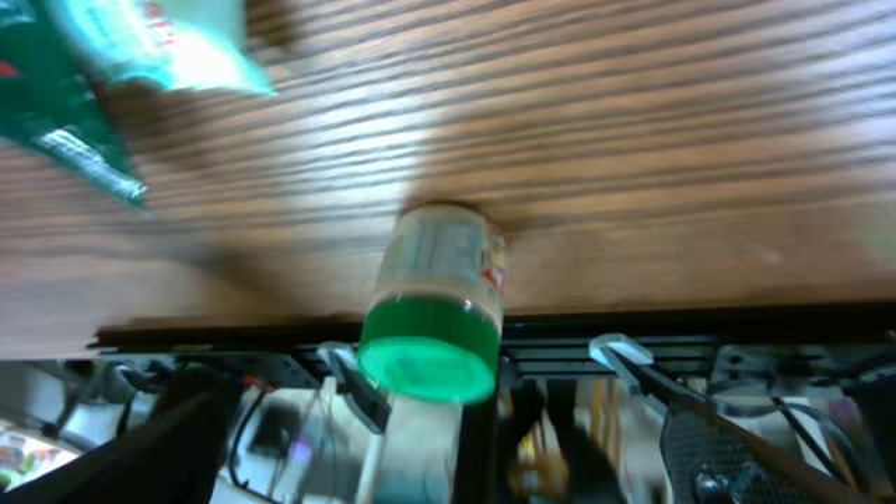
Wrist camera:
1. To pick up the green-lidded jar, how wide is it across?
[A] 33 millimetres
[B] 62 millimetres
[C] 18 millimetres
B
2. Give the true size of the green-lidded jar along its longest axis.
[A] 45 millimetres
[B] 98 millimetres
B
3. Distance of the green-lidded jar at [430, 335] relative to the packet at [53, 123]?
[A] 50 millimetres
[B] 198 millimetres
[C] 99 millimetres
B
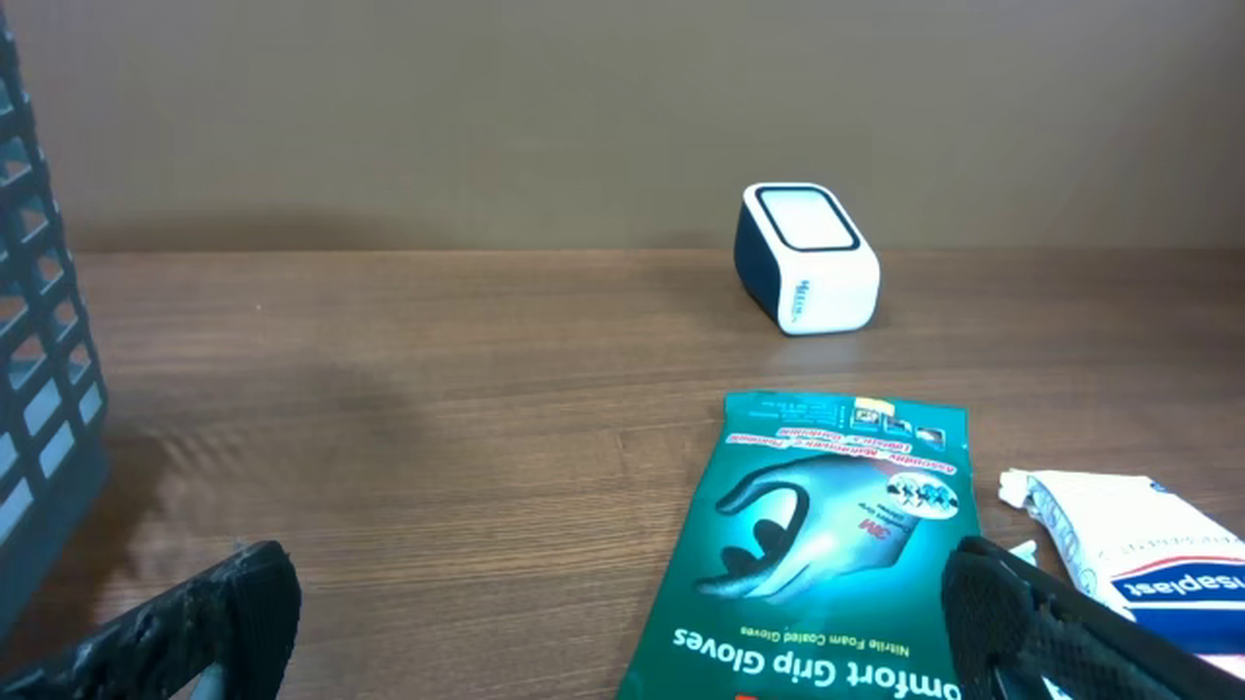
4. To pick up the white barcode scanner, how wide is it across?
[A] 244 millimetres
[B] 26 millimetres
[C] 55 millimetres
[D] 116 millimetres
D
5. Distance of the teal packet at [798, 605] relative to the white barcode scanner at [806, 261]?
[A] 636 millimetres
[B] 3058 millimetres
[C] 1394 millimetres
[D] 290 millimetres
D
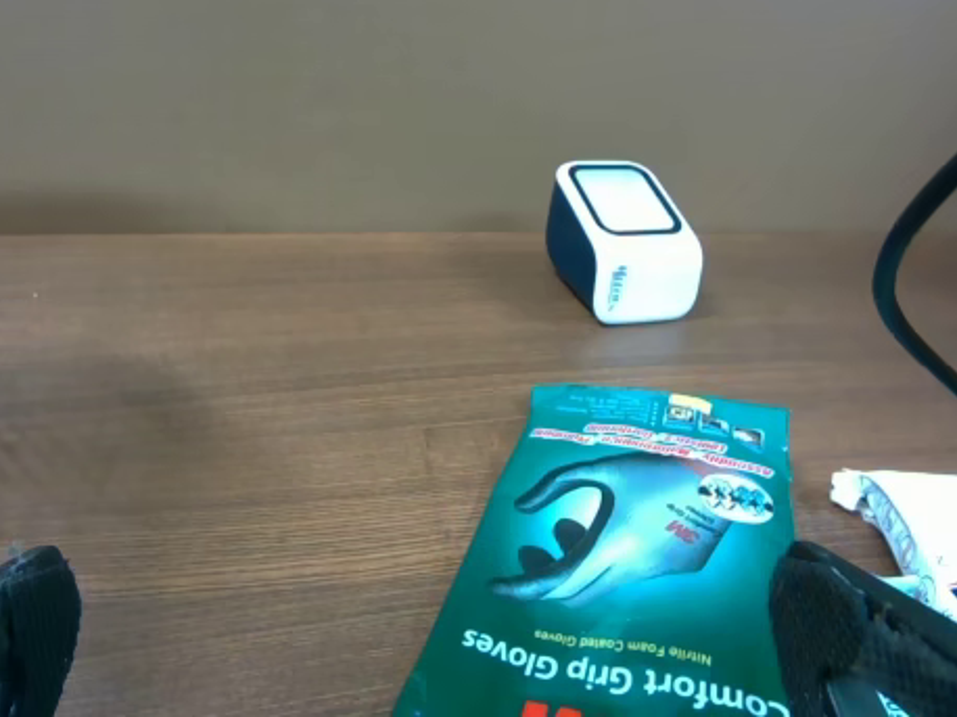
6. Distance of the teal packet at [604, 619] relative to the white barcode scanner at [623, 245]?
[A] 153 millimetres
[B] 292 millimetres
B
